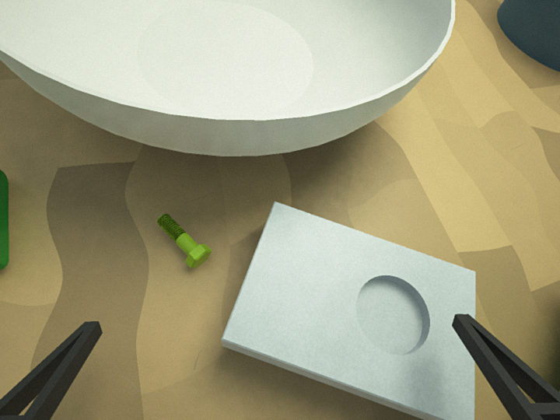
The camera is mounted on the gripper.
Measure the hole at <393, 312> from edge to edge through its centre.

27 mm

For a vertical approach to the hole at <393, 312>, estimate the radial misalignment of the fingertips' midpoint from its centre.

42 mm

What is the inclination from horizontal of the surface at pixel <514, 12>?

90 deg

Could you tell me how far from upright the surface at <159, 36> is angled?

90 deg

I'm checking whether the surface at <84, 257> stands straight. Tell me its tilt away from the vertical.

90 deg

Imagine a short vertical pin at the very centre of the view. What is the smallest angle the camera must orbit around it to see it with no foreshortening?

61 deg

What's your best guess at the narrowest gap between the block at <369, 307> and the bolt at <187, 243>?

18 mm

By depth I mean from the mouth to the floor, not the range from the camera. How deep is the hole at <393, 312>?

5 mm

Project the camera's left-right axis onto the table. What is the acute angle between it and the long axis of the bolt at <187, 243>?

43 deg

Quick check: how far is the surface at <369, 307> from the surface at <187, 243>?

74 mm

